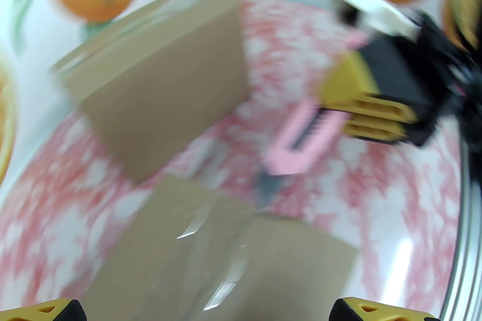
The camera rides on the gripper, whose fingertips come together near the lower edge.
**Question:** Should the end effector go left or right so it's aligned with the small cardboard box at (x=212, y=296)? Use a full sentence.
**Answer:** The lateral correction needed for the small cardboard box at (x=212, y=296) is to the right.

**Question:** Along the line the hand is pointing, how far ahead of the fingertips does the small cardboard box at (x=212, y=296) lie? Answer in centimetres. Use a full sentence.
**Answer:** The forward distance from the fingertips along the gripper's pointing direction to the small cardboard box at (x=212, y=296) is 3.7 centimetres.

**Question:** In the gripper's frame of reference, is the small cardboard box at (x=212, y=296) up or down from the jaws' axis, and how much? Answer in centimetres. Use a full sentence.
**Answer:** The gripper's vertical error to the small cardboard box at (x=212, y=296), expressed in its own frame, is 3.8 centimetres down.

